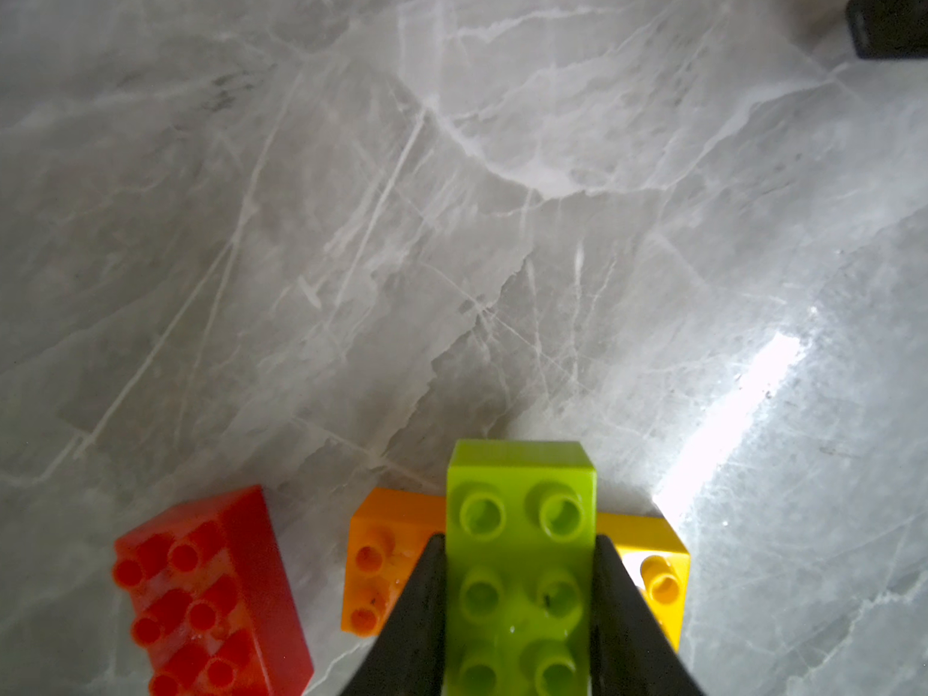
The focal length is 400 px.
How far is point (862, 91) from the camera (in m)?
0.123
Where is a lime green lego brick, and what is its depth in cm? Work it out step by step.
Position in the image: (521, 487)
Edge pixels: (448, 567), (591, 570)
Span in pixels = √((591 - 448)² + (570 - 567)²) = 143 px
Real span ≈ 3.0 cm
Depth = focal length × real span / span in pixels = 400 × 3.0 / 143 = 8.4 cm
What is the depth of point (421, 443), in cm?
13.1
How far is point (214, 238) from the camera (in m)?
0.127
